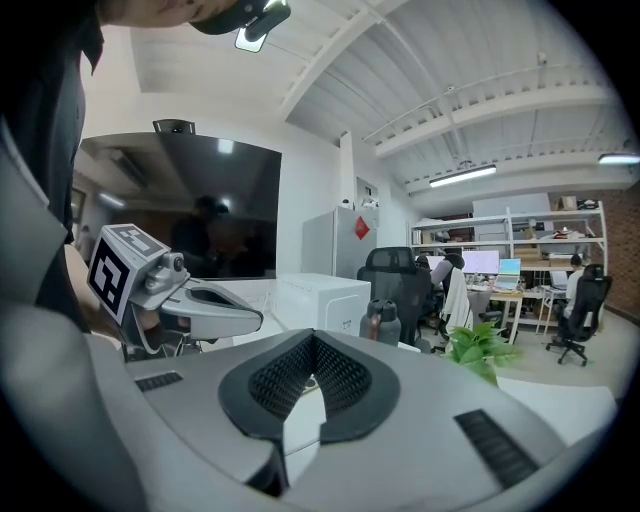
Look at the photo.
the spot at pixel x=280, y=288-to-spot at pixel x=326, y=148 depth gap (m) ... 1.04
Distance (the spot at pixel x=326, y=148, the spot at pixel x=217, y=238) (m) ... 1.83
the spot at pixel x=437, y=194 distance from lens (m) ... 2.76
farther one between the spot at pixel x=364, y=254 and the spot at pixel x=413, y=179 ... spot at pixel x=413, y=179
estimated 3D distance, the spot at pixel x=437, y=194 to the spot at pixel x=280, y=288 (m) ... 3.86
